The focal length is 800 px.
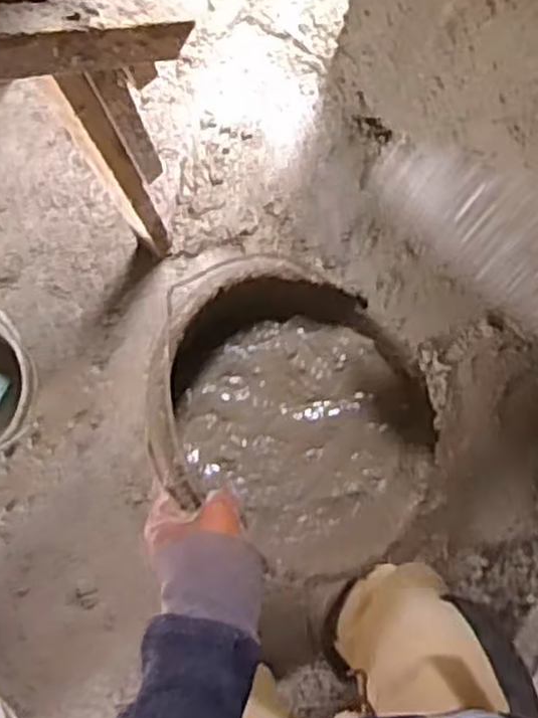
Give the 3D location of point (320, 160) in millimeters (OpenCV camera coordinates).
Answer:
(93, -370, 1430)

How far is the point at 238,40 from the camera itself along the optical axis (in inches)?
56.08

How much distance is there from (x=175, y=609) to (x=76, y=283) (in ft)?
3.143

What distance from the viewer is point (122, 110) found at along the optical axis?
87.7cm

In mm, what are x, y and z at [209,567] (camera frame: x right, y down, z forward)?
(-36, 118, 497)

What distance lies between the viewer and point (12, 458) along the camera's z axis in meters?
1.332

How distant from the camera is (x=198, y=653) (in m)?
0.483

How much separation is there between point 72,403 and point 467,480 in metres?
0.663

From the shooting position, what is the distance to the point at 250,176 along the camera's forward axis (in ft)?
4.588

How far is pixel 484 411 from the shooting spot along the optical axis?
136.1 centimetres

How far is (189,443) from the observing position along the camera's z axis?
27.19 inches

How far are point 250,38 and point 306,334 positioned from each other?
3.038 feet

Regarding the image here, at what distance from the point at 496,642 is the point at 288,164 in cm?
101.1

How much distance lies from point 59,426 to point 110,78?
72.2cm

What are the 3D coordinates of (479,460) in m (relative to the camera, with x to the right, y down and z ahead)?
(0.339, 0.151, 1.350)

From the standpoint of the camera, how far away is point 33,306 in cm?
137.6

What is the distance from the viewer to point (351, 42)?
130.7 centimetres
